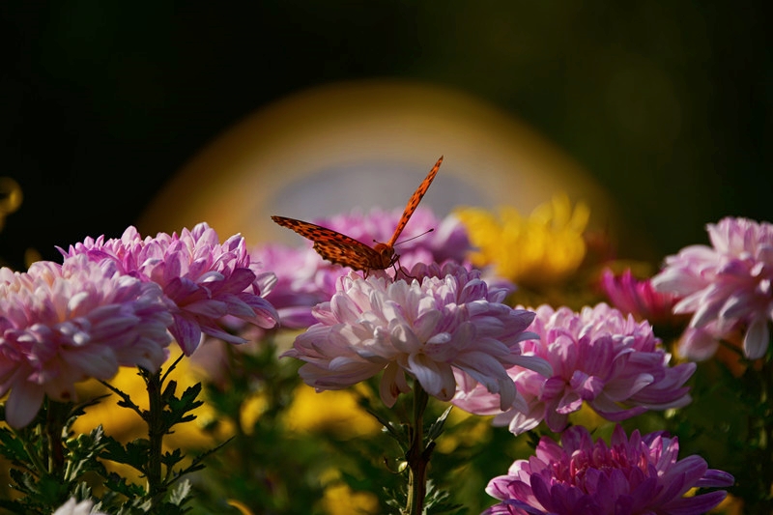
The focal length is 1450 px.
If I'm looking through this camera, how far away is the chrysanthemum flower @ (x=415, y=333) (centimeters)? 42 centimeters
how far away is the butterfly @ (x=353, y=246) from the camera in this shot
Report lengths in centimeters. 50 centimeters
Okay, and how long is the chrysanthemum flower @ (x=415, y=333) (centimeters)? 7 centimeters
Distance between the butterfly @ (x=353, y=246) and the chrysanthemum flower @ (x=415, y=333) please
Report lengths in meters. 0.09 meters
